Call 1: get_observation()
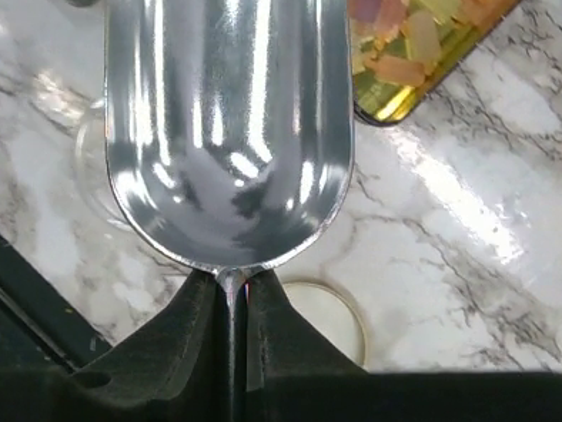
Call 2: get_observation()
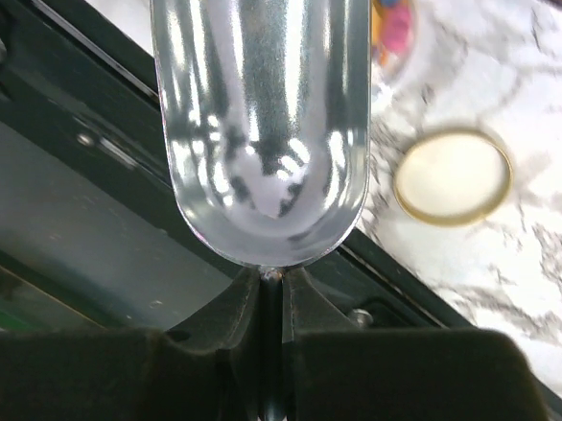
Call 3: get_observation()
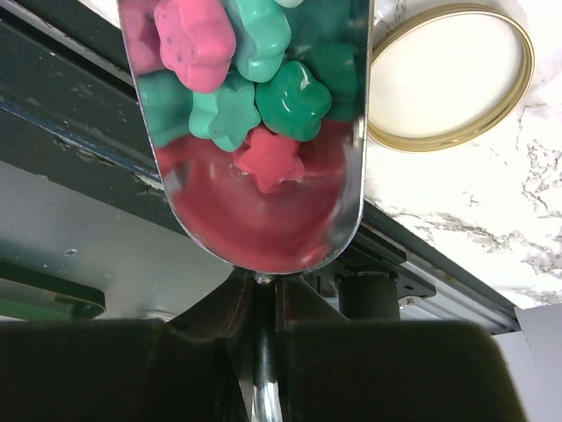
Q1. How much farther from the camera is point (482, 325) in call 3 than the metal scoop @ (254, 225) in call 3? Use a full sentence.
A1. Along the optical axis, point (482, 325) in call 3 is offset behind the metal scoop @ (254, 225) in call 3 by 433 mm.

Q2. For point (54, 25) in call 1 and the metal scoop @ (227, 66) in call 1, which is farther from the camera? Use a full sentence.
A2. Comparing the metal scoop @ (227, 66) in call 1 and point (54, 25) in call 1, the more distant object is point (54, 25) in call 1.

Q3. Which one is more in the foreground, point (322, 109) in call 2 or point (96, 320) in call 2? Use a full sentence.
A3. Of point (322, 109) in call 2 and point (96, 320) in call 2, the one in front from the camera's view is point (322, 109) in call 2.

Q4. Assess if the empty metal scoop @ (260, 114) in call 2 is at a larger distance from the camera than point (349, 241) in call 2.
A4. No.

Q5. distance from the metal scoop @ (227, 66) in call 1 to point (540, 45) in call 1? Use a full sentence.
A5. Point (540, 45) in call 1 lies at a distance from the metal scoop @ (227, 66) in call 1 of about 268 mm.

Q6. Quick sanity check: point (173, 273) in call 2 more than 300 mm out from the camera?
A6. Yes.

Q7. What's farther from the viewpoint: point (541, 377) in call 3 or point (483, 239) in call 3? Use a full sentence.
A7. Of the two, point (541, 377) in call 3 and point (483, 239) in call 3, the farther is point (541, 377) in call 3.

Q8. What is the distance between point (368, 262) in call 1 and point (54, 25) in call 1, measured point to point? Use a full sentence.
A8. As the crow flies, point (368, 262) in call 1 to point (54, 25) in call 1 is 241 mm.

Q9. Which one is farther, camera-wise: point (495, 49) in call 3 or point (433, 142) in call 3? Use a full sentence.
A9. Between point (495, 49) in call 3 and point (433, 142) in call 3, the object deeper in the scene is point (433, 142) in call 3.

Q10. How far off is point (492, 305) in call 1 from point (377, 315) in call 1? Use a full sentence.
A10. Point (377, 315) in call 1 and point (492, 305) in call 1 sit about 72 mm from each other.

